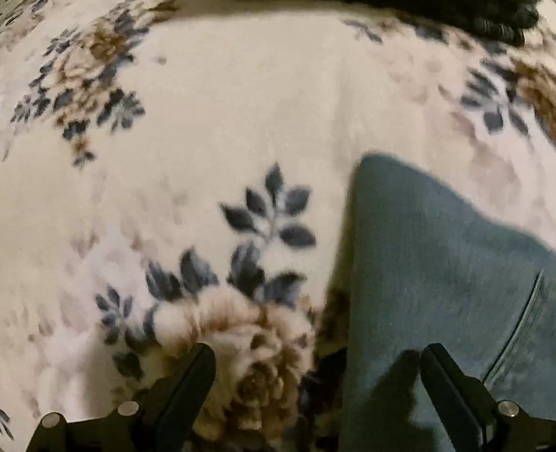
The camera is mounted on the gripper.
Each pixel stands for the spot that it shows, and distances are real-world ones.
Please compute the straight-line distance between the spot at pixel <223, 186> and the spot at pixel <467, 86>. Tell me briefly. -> About 217 mm.
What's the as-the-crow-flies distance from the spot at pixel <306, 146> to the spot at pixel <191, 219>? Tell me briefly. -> Close to 88 mm.
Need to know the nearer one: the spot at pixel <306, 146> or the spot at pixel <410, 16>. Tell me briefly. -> I'd say the spot at pixel <306, 146>.
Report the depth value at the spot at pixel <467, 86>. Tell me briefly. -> Depth: 210 mm.
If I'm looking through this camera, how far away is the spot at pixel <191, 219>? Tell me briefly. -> 193 mm, roughly.
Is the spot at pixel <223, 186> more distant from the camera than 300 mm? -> no
